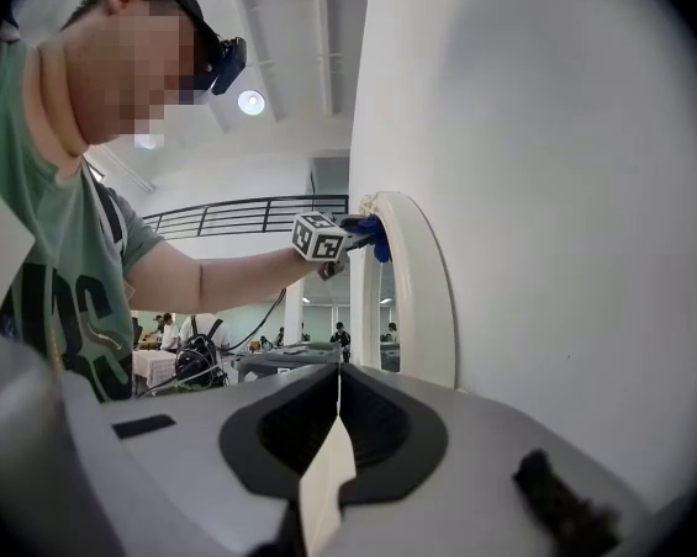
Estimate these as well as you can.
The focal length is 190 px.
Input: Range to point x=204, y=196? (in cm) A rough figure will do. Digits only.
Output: 322
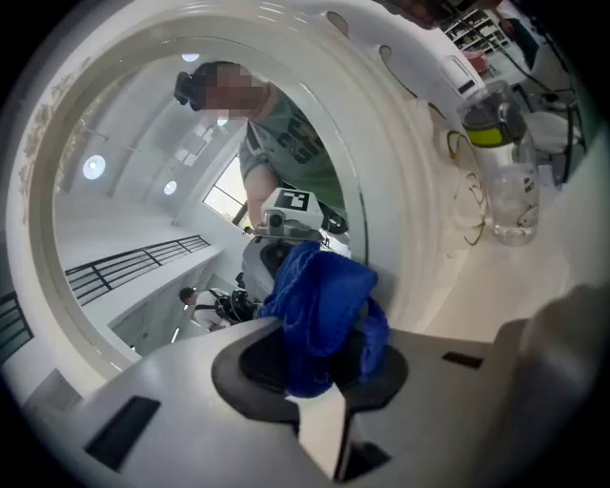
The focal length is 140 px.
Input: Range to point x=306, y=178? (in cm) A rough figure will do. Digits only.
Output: 50
